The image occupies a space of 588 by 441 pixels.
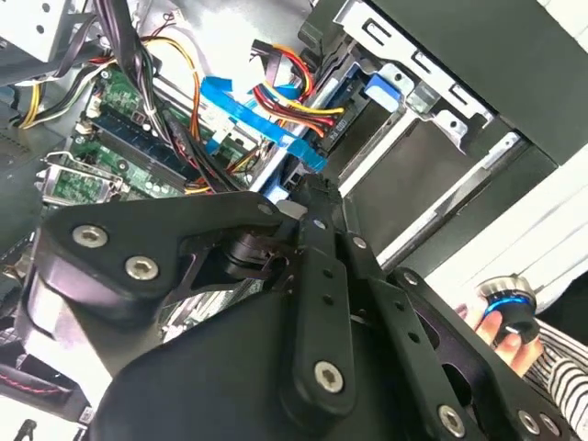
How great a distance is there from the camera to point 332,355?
0.221ft

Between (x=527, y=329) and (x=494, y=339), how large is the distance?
0.116ft

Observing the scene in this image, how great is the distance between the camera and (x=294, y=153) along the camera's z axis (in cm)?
18.6

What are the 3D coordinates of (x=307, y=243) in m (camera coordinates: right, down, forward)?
(0.004, 0.007, 0.106)

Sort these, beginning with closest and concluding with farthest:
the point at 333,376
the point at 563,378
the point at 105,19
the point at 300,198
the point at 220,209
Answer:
1. the point at 333,376
2. the point at 220,209
3. the point at 300,198
4. the point at 105,19
5. the point at 563,378

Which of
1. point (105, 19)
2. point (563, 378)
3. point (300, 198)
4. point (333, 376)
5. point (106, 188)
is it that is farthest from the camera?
point (563, 378)

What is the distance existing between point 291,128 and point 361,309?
0.120m

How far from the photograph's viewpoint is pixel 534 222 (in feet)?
1.244

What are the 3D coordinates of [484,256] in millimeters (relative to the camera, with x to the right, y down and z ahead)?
(215, 42, 406)

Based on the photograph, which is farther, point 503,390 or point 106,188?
point 106,188

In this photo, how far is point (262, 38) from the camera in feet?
0.989

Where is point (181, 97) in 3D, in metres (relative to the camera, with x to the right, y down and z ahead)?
(-0.099, -0.109, 0.326)

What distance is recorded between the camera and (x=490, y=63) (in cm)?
14.5

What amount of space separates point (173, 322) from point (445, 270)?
304 mm

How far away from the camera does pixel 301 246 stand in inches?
4.05

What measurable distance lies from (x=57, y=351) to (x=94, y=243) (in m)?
0.023

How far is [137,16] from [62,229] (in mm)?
237

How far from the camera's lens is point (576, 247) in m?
0.392

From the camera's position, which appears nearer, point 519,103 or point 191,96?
point 519,103

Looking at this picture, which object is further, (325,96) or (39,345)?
(325,96)

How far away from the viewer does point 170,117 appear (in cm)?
27.2

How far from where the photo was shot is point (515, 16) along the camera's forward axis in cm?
13.6

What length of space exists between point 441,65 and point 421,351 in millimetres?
121
